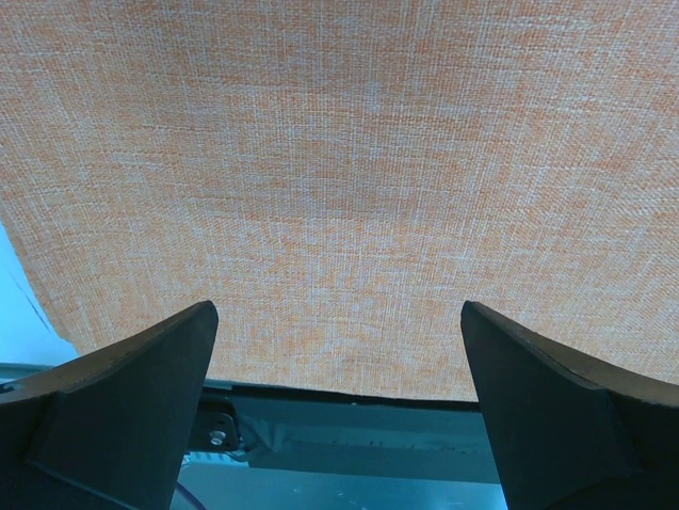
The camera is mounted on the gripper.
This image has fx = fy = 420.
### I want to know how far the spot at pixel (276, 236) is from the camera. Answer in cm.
Approx. 21.7 cm.

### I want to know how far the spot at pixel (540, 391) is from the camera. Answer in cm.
Approx. 8.9 cm.

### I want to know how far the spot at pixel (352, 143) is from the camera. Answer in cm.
Approx. 18.3 cm.

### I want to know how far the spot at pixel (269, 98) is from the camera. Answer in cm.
Approx. 17.1 cm.

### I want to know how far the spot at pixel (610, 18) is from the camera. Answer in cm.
Approx. 14.5 cm.

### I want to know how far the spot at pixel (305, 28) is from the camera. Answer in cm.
Approx. 15.4 cm.

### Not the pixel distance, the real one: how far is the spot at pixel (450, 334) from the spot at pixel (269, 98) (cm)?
Approx. 17.3 cm.

